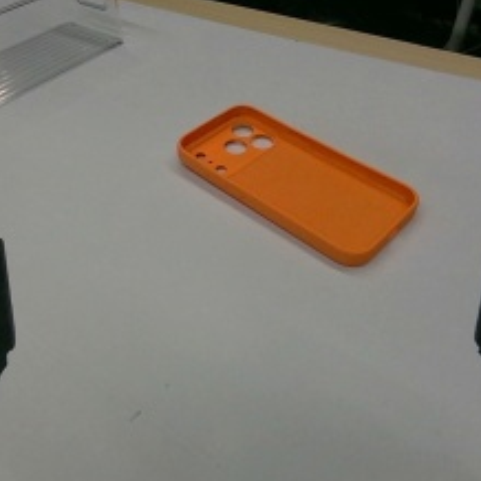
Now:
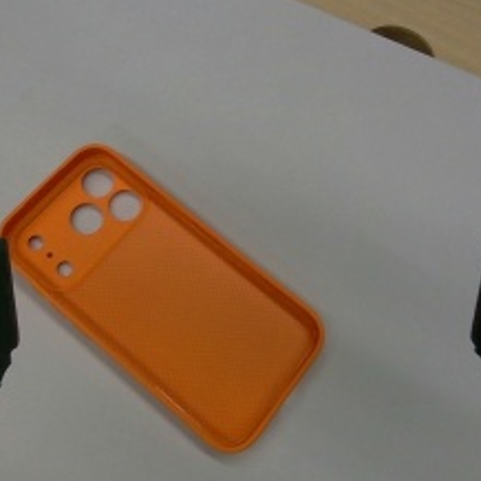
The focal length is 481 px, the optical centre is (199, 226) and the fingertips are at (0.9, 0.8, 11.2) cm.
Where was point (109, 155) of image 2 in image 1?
[253, 112]
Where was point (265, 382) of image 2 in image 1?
[374, 227]
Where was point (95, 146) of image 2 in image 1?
[244, 106]
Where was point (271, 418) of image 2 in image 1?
[379, 247]
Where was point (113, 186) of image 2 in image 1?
[253, 132]
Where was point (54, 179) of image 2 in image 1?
[214, 122]
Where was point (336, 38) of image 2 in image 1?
[405, 69]
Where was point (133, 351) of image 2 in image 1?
[272, 210]
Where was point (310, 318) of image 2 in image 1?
[406, 192]
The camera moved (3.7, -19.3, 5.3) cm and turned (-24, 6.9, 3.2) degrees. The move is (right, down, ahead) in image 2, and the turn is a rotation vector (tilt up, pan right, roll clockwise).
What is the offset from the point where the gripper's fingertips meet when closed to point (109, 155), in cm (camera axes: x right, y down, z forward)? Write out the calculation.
Same point in image 1: (253, 112)
Lens distortion: small
Without the rotation = (253, 112) rotated by (24, -6.9, -3.2) degrees = (185, -141)
Disparity in y = -141 - 155 = -296 px
Pixels from centre = -141 - 226 = -367 px
Depth = (focal length × move down - pixels from centre × move ahead) / disparity = (481 × (-19.3) - (-367) × 5.3) / (-296) = (-9283.3 - (-1945.1)) / (-296) = -7338.2 / (-296) = 24.8 cm
Right of the camera = (x - centre x) × depth / focal length = (109 - 199) × 24.8 / 481 = -4.6 cm
Down from the camera = (y - centre y) × depth / focal length = (155 - 226) × 24.8 / 481 = -3.7 cm
From the fingertips = (right, down, depth) - fingertips = (-4.6, -3.7, 24.8) - (0.9, 0.8, 11.2) = (-5.5, -4.5, 13.6) cm
Is that point where the fingertips would close? no
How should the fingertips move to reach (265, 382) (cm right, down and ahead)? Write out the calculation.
Same point in image 1: (374, 227)
Lens distortion: small
Without the rotation = (374, 227) rotated by (24, -6.9, -3.2) degrees = (317, 8)
Disparity in y = 8 - 382 = -374 px
Pixels from centre = 8 - 226 = -218 px
Depth = (focal length × move down - pixels from centre × move ahead) / disparity = (481 × (-19.3) - (-218) × 5.3) / (-374) = (-9283.3 - (-1155.4)) / (-374) = -8127.9 / (-374) = 21.7 cm
Right of the camera = (x - centre x) × depth / focal length = (265 - 199) × 21.7 / 481 = 3.0 cm
Down from the camera = (y - centre y) × depth / focal length = (382 - 226) × 21.7 / 481 = 7.0 cm
From the fingertips = (right, down, depth) - fingertips = (3.0, 7.0, 21.7) - (0.9, 0.8, 11.2) = (2.1, 6.2, 10.5) cm
Is that point where the fingertips would close? no
